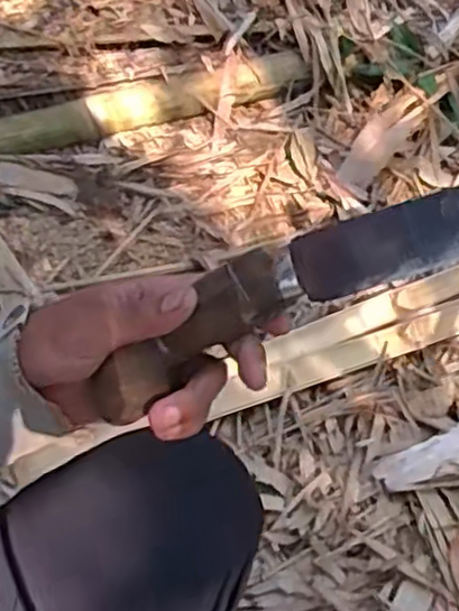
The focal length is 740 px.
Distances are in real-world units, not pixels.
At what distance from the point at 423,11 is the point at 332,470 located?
80.6 cm

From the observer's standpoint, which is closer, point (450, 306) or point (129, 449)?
point (129, 449)

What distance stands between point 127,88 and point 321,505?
69.7 centimetres

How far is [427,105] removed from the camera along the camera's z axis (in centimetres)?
118.5

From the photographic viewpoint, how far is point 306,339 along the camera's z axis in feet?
3.390

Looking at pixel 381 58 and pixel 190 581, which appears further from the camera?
pixel 381 58

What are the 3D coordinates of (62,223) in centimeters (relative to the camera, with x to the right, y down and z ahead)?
(-24.3, -12.5, 114.1)

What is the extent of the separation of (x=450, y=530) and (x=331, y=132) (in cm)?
66.6

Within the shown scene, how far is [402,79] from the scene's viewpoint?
1208 mm

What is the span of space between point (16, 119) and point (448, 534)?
33.18 inches

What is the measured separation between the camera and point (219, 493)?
46.2cm

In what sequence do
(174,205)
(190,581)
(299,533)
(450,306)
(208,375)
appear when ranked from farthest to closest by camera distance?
(174,205)
(450,306)
(299,533)
(190,581)
(208,375)

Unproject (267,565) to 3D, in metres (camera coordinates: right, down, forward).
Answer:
(0.046, 0.288, 0.865)

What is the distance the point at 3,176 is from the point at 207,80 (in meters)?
0.343

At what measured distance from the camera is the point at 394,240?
1.174ft

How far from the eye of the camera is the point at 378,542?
0.873 metres

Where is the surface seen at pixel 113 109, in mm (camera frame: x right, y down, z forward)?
(-178, -309, 1175)

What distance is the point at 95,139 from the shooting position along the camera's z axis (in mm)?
1182

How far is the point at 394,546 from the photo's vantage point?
0.869m

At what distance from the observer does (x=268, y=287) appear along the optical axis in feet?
1.227

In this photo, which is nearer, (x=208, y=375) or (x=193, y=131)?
(x=208, y=375)

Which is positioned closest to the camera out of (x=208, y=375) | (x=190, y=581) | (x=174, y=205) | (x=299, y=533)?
(x=208, y=375)

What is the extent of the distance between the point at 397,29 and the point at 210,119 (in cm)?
35.7
